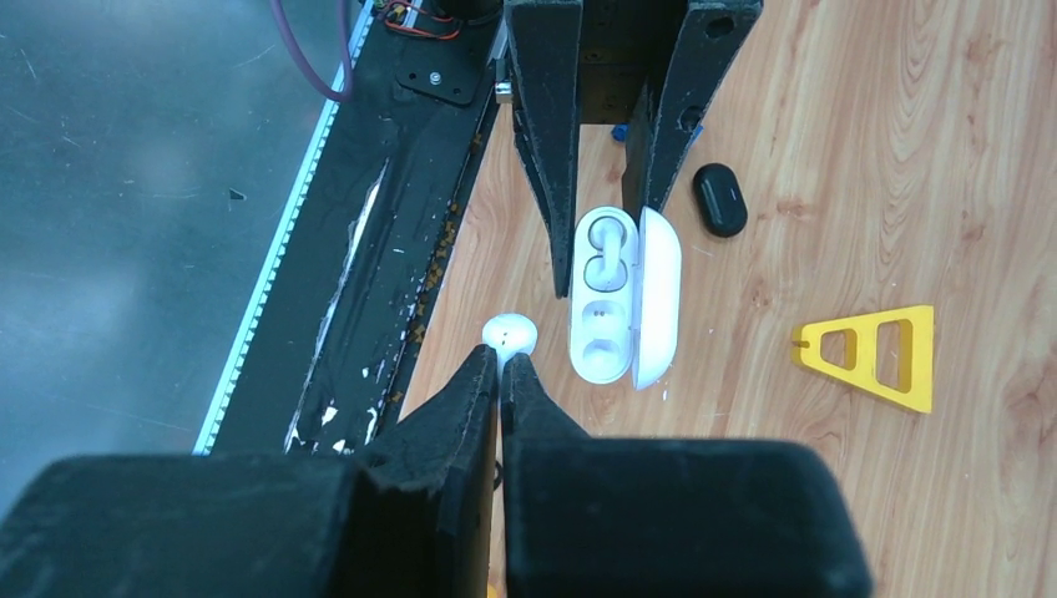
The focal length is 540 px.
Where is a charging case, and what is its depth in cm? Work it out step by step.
Pixel: (626, 256)
Edges: (619, 377), (629, 217)
Size in pixels = sqrt((629 - 619)**2 + (377 - 217)**2) = 160 px
Real size ~ 6.0 cm
Distance = focal length * real size / size in pixels = 540 * 6.0 / 160 = 20.2 cm
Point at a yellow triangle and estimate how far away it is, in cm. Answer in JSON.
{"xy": [911, 393], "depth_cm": 46.5}
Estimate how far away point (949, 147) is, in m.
0.51
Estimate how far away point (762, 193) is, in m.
0.49
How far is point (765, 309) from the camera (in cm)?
47.7
